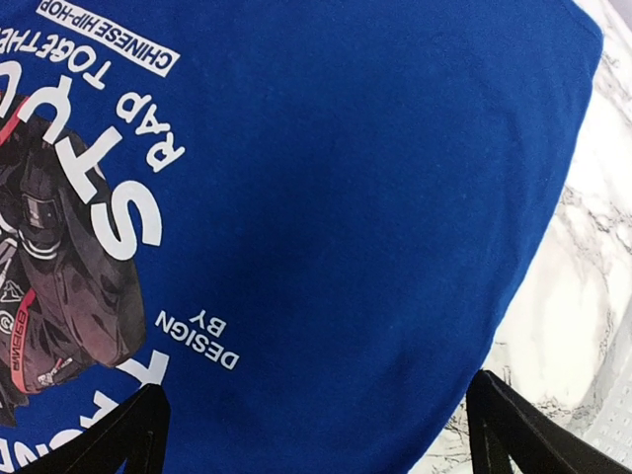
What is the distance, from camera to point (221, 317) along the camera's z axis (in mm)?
125

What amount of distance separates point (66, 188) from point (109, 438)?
0.324ft

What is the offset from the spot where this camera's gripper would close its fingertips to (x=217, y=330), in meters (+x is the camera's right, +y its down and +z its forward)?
(-0.036, -0.015, 0.031)

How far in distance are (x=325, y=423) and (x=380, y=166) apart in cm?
11.0

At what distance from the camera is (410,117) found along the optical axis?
135mm

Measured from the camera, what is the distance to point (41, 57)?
0.108 meters

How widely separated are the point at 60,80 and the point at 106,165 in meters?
0.050

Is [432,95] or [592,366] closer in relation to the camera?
[432,95]

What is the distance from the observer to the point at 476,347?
141mm

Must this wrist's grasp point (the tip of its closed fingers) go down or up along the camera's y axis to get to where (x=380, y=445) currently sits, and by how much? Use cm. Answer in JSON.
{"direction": "down", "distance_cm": 4.5}

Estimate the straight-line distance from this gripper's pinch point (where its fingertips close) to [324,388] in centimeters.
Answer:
3.9

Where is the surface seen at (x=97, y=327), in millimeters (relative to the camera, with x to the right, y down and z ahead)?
(-86, 38, 117)

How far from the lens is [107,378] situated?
117mm

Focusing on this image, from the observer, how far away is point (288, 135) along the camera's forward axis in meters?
0.127

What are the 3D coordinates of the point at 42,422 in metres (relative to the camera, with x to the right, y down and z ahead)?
(-0.127, 0.090, 0.111)

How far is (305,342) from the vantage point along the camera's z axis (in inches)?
5.09

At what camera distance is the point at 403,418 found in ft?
0.445

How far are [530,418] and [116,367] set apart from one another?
144 millimetres

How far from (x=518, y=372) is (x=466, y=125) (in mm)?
133

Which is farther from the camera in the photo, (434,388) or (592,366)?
(592,366)

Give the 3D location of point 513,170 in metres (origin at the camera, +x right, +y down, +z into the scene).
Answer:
(0.100, -0.032, 0.144)

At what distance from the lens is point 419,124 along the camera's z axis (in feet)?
0.444

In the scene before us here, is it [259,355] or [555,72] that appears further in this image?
[555,72]

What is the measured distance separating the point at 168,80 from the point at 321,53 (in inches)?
2.51

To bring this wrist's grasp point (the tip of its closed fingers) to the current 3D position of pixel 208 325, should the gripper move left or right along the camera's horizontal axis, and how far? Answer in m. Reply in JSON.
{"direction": "left", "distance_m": 0.039}
